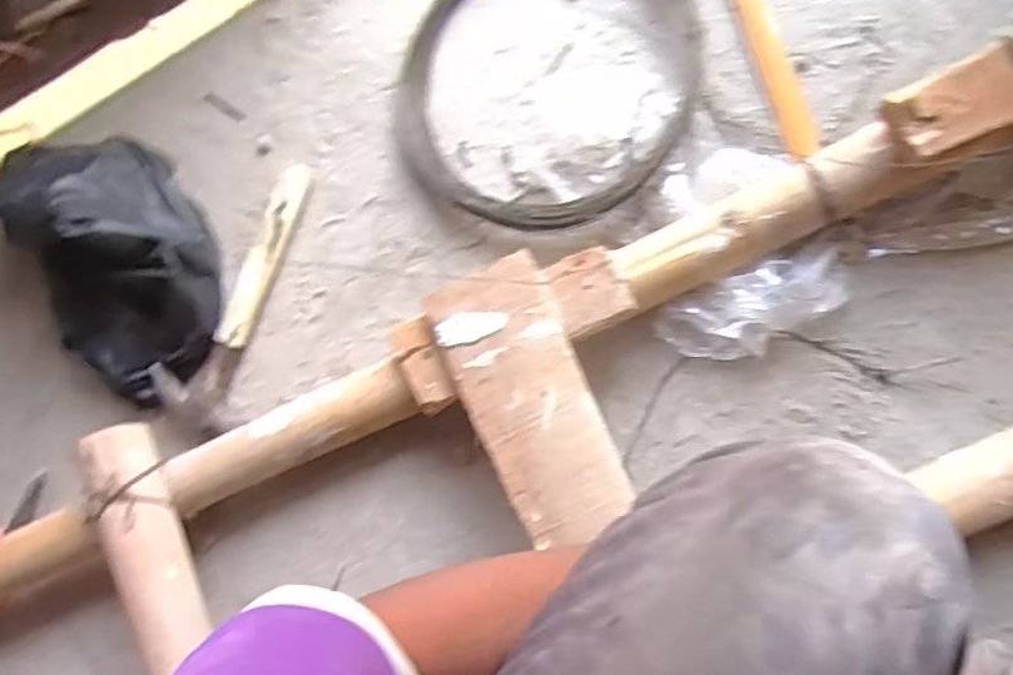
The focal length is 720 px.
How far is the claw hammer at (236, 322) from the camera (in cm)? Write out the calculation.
Edges: (295, 164), (210, 436)
Actual size across the view ≈ 28.9 cm
Size in pixels = √((295 - 210)² + (436 - 164)²) = 285 px
Depth = focal length · actual size / size in pixels = 720 · 28.9 / 285 = 73.0 cm
